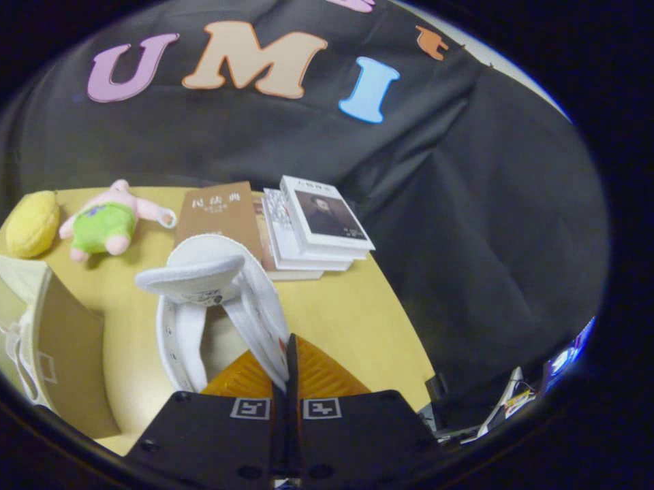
The estimated depth of the spot at (263, 143) from the camera is 648 mm.
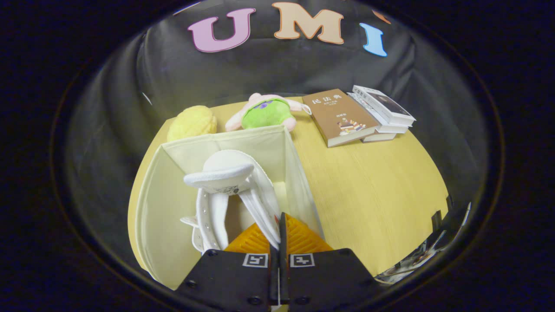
The estimated depth of the open cream fabric storage box at (164, 203) from the camera is 162 mm.
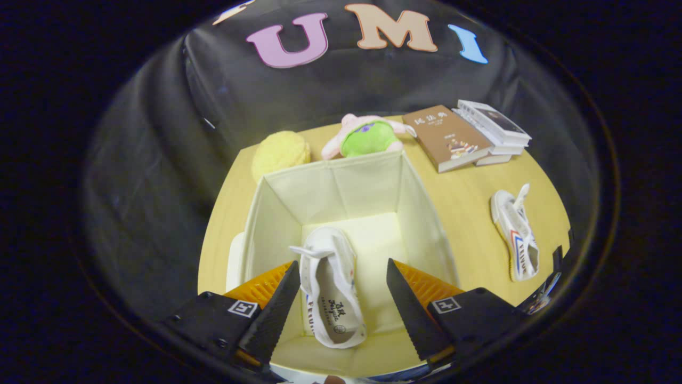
The estimated depth of the yellow plush ball at (281, 153) from the camera is 383 mm.
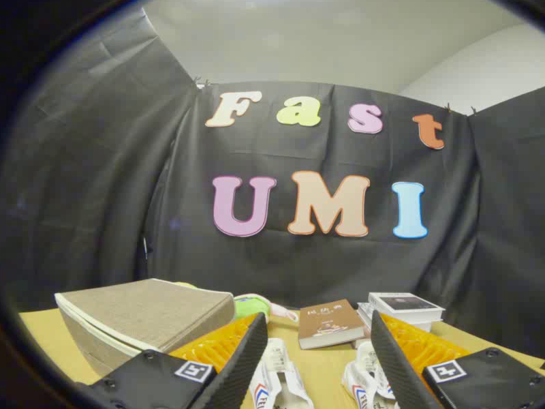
The estimated depth of the brown book at (328, 322) from the camera is 510 mm.
